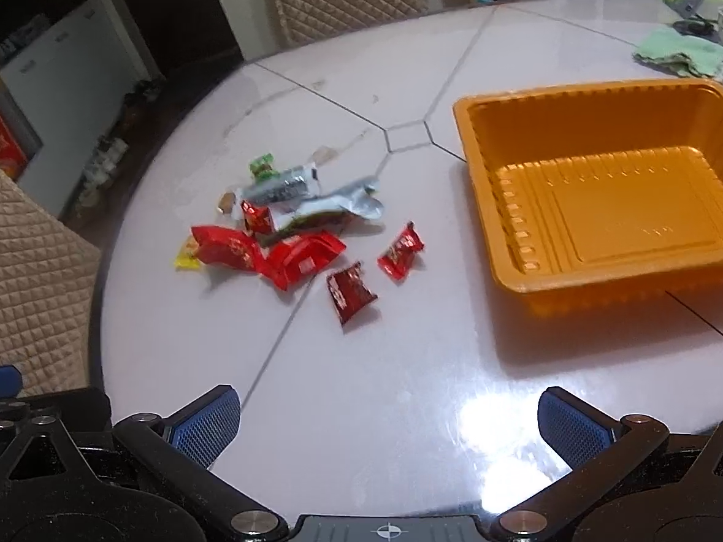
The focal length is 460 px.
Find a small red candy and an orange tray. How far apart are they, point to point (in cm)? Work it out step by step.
Small red candy: pixel (295, 258), depth ≈ 36.2 cm
Orange tray: pixel (609, 192), depth ≈ 36.5 cm
Gap in the image plane ≈ 27.4 cm
Depth gap = 36.5 − 36.2 = 0.3 cm
Distance = √(gap in the image plane² + depth gap²) = √(27.4² + 0.3²) = 27.4 cm
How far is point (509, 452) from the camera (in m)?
0.260
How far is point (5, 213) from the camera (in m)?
0.735
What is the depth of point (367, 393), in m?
0.305
